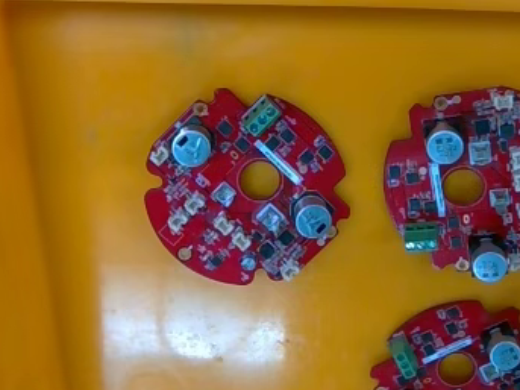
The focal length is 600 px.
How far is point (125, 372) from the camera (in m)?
0.32
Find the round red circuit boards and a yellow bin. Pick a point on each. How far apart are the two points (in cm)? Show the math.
Round red circuit boards: pixel (246, 187), depth ≈ 28.1 cm
Yellow bin: pixel (162, 361), depth ≈ 32.0 cm
Gap across the image ≈ 10.9 cm
Depth gap = 32.0 - 28.1 = 3.9 cm
Total distance = √(gap across the image² + depth gap²) = √(10.9² + 3.9²) = 11.6 cm
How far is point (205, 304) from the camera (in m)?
0.31
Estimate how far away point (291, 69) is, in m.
0.27
